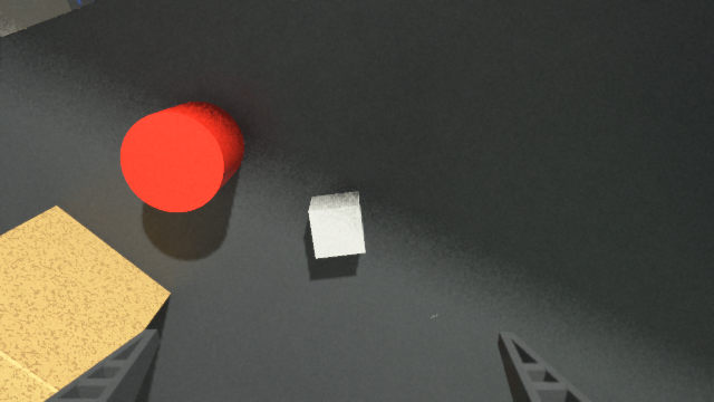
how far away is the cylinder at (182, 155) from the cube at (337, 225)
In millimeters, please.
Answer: My estimate is 79 mm.
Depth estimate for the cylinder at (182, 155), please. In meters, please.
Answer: Close to 0.220 m.
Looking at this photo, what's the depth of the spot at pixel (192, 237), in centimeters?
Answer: I'd say 27.9 cm.
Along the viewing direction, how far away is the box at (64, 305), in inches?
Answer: About 8.9 in from the camera.
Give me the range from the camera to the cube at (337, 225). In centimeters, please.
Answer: The camera is 25.1 cm from the cube at (337, 225).
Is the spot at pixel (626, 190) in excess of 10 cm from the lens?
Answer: Yes.
